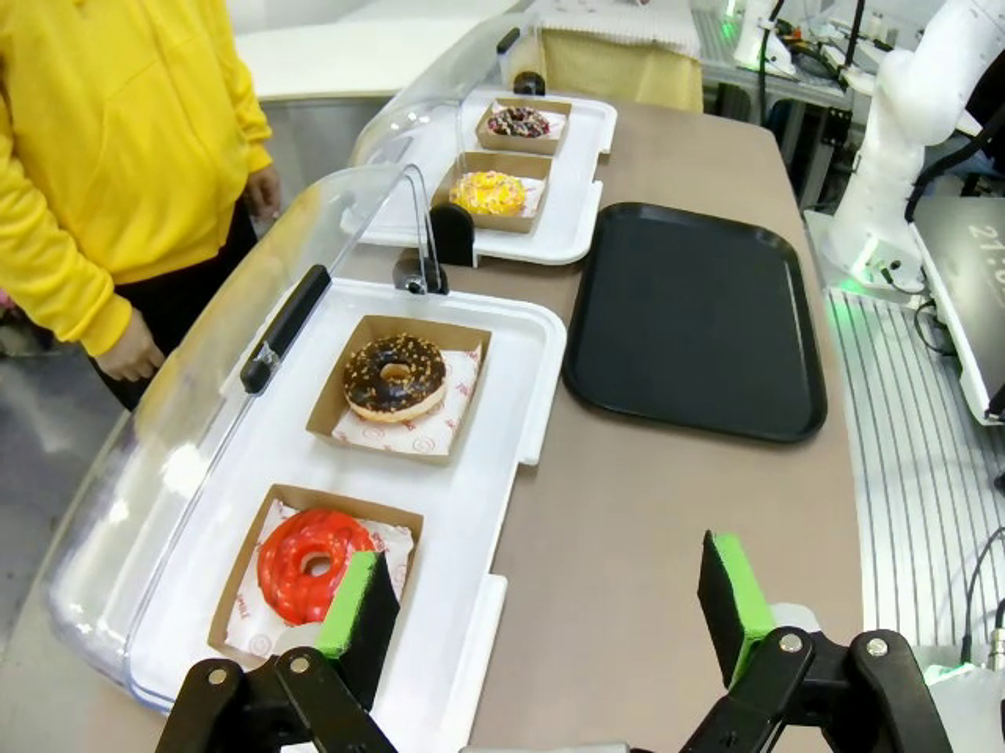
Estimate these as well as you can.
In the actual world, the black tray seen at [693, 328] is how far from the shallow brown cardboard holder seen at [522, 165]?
35.5 cm
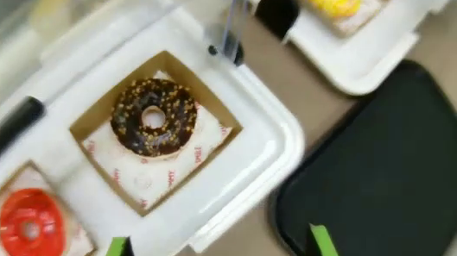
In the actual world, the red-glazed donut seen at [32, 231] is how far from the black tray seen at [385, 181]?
43.8 cm
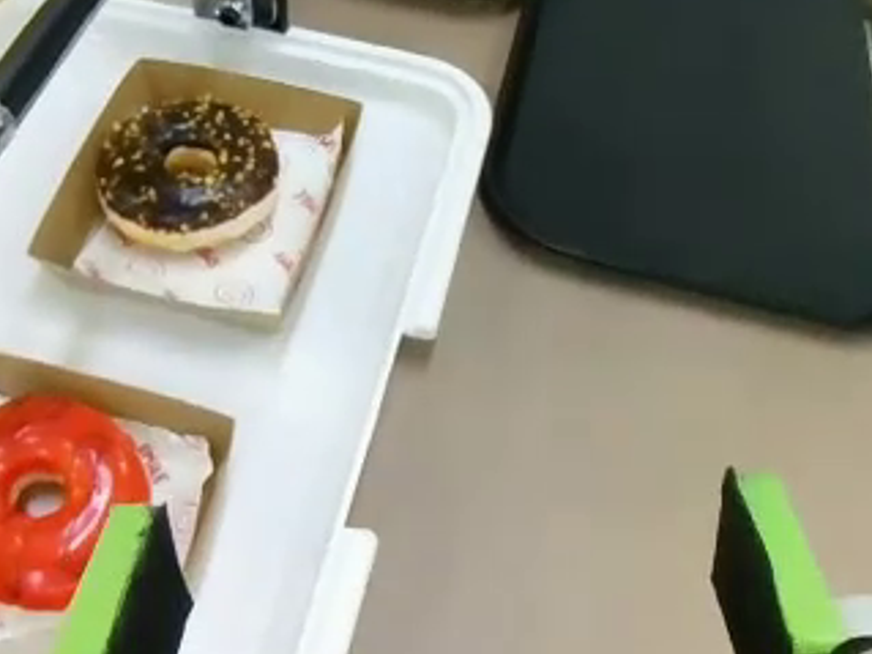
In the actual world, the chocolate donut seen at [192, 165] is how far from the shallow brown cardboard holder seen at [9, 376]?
14.3 cm
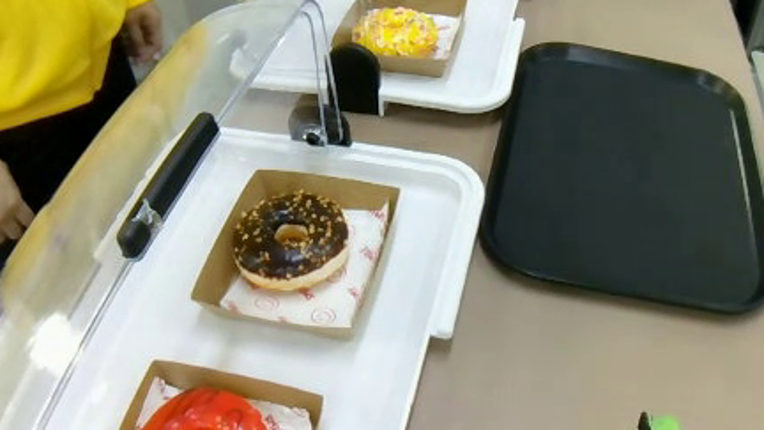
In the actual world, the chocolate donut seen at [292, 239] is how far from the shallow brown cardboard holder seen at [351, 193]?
7.5 cm
